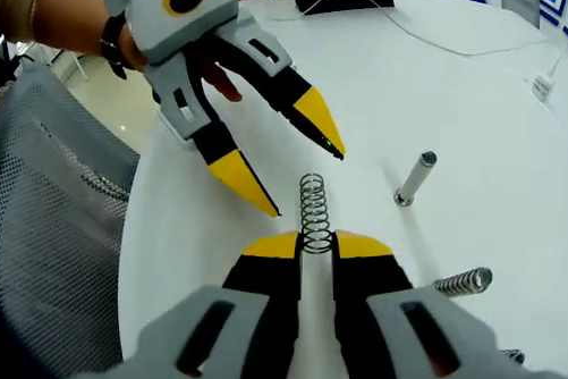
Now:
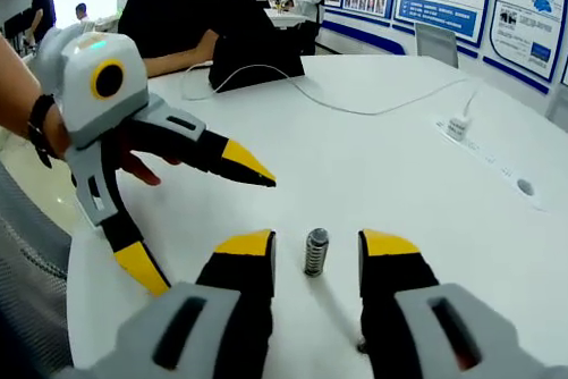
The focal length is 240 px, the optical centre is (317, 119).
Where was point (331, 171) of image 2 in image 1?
[425, 103]
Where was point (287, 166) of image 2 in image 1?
[382, 91]
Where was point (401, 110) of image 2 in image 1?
[491, 57]
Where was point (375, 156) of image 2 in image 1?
[467, 96]
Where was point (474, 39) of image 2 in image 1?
[556, 6]
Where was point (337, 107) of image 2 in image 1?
[429, 41]
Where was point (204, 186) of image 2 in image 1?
hidden
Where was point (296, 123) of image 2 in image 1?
[389, 51]
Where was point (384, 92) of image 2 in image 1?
[474, 36]
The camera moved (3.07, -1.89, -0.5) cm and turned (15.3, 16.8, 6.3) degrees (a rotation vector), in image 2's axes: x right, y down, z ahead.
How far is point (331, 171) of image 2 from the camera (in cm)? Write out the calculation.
Match in image 1: (425, 103)
Lens distortion: too large to triangulate
Estimated depth ≈ 28.9 cm
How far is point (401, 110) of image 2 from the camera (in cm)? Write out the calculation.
Match in image 1: (491, 57)
Lens distortion: too large to triangulate
Estimated depth ≈ 46.3 cm
